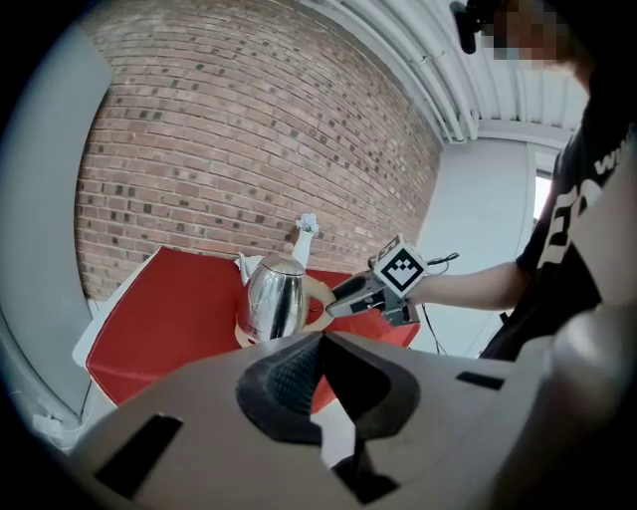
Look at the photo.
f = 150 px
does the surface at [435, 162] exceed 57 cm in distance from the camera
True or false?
True
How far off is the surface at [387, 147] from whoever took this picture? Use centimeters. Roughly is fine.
Roughly 97 cm from the viewpoint.
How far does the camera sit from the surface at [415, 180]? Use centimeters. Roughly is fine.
The surface at [415, 180] sits about 127 cm away.
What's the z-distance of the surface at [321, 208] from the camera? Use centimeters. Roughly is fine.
88 cm.
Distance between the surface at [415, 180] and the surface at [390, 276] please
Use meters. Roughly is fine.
roughly 1.56 m
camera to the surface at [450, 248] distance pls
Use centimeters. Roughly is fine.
Roughly 133 cm.
